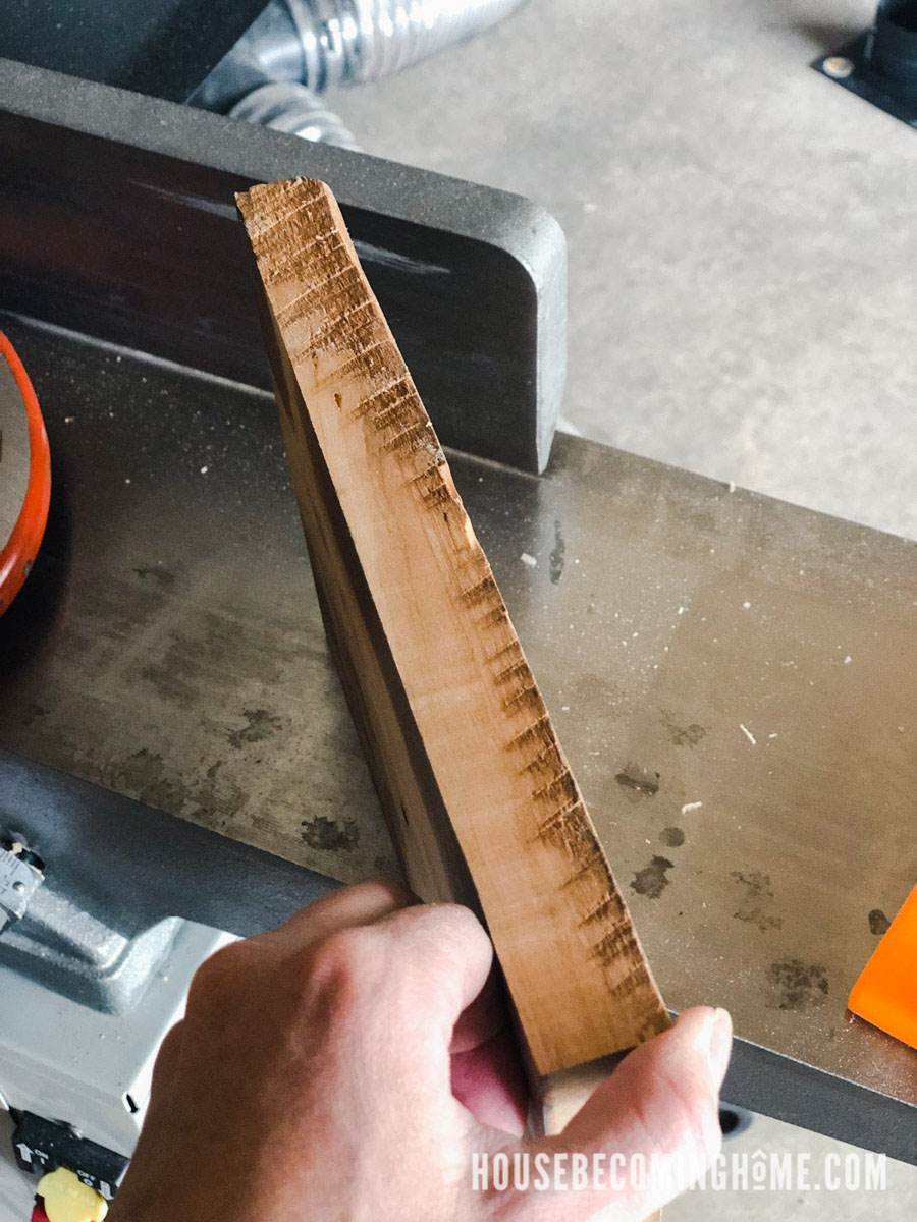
depth reading for the rough sawn wood edge ... 15 in
